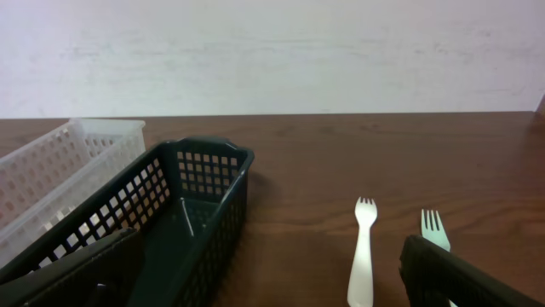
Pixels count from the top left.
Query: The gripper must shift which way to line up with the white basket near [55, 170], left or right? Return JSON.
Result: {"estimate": "left"}
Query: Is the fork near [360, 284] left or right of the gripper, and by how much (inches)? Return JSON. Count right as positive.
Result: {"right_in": 3.4}
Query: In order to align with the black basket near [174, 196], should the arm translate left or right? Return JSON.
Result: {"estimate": "left"}
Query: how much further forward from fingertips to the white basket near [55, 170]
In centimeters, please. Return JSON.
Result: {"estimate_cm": 24.8}
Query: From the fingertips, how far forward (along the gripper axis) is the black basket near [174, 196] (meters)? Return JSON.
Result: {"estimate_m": 0.237}
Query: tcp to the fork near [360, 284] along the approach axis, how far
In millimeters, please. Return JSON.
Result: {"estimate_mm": 114}
